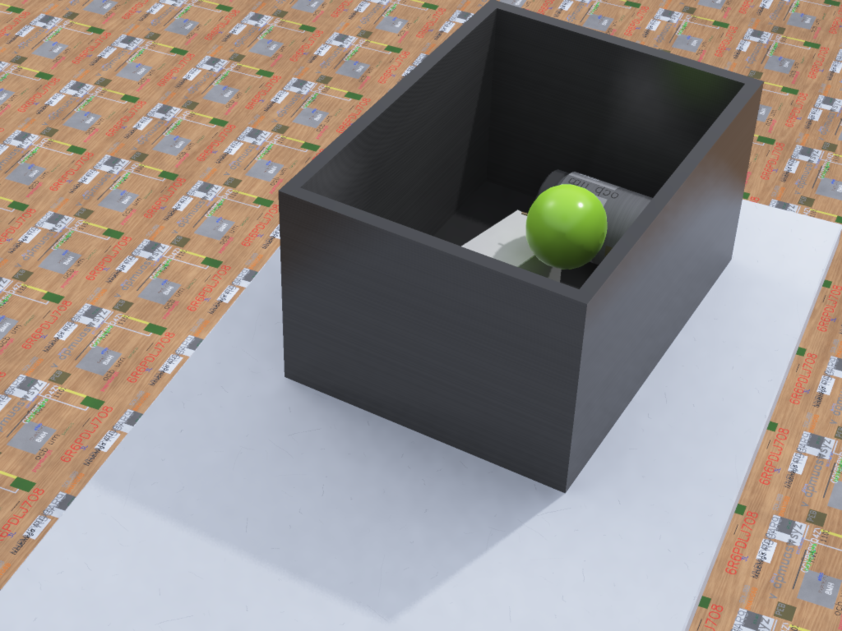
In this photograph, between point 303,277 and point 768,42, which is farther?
point 768,42

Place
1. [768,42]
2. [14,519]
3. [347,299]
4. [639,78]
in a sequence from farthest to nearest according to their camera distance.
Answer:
1. [768,42]
2. [14,519]
3. [639,78]
4. [347,299]

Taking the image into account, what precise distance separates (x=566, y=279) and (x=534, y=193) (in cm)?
14.7

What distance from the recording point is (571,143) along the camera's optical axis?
180.0 cm

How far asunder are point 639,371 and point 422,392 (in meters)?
0.216

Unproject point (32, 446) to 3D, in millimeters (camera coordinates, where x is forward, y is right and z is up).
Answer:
(2585, -590, -199)

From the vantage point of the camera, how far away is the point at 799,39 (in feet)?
11.725

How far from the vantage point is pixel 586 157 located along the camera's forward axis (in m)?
1.800

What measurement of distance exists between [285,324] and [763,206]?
589mm

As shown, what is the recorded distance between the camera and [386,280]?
1.490m

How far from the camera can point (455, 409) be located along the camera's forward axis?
1.538 m

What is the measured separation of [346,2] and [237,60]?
0.324 meters

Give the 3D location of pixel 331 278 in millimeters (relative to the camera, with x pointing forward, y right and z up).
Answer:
(1523, -80, 33)

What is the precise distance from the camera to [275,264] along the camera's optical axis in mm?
1769

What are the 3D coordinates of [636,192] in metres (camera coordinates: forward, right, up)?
(1.793, 0.227, 0.129)

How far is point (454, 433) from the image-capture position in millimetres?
1557

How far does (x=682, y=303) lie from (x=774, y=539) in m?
0.914

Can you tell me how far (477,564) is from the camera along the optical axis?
4.785 feet

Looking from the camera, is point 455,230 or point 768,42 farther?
point 768,42

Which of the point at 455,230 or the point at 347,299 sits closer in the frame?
the point at 347,299

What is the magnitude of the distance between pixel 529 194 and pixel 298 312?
0.398 meters

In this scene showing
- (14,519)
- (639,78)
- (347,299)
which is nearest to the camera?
(347,299)

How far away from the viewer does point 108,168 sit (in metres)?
3.149
